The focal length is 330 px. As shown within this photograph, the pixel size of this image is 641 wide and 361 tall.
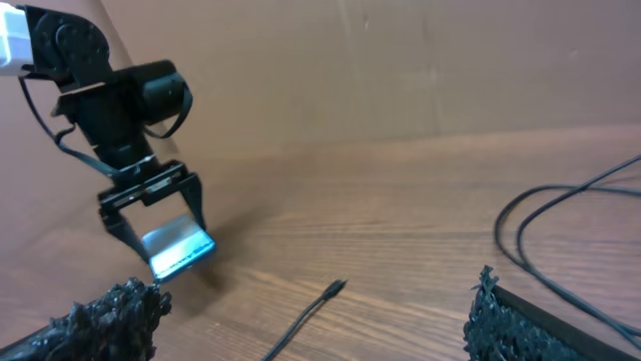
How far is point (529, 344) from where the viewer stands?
7.1 centimetres

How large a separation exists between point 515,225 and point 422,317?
6.34 inches

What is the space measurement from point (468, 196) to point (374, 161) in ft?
0.649

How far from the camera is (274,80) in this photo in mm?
727

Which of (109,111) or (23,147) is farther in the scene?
(23,147)

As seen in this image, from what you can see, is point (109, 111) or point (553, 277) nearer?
point (553, 277)

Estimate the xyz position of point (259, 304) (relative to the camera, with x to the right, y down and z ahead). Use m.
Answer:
(-0.068, 0.148, 0.385)

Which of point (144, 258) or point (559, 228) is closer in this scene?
point (559, 228)

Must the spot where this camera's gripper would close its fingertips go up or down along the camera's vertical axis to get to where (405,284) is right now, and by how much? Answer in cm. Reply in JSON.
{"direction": "down", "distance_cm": 7.7}

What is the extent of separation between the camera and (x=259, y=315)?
370mm

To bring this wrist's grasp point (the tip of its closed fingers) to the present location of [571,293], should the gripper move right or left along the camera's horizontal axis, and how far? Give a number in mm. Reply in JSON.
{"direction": "right", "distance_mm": 220}

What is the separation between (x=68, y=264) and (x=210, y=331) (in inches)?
17.73

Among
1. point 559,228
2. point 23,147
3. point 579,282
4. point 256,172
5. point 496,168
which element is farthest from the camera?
point 23,147

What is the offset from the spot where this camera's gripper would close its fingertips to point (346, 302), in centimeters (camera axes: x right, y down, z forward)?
(3.1, 9.7, 25.4)

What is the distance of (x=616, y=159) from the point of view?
1.337 ft

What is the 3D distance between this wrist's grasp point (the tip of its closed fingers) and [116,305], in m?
0.051

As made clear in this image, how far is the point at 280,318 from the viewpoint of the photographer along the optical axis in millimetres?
358

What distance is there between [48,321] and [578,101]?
864mm

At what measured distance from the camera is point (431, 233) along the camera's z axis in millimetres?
399

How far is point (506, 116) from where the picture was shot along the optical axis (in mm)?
540

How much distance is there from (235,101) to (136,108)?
1.508 feet

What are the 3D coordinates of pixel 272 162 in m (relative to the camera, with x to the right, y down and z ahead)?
(-0.102, -0.037, 0.744)

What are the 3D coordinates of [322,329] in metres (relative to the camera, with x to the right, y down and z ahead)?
(0.004, 0.153, 0.330)

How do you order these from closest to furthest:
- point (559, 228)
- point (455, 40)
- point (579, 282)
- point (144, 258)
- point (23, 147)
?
point (579, 282)
point (559, 228)
point (144, 258)
point (455, 40)
point (23, 147)

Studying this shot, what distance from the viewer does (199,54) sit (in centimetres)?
79.3

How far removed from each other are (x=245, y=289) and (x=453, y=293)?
9.69 inches

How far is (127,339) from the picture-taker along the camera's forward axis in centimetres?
8.1
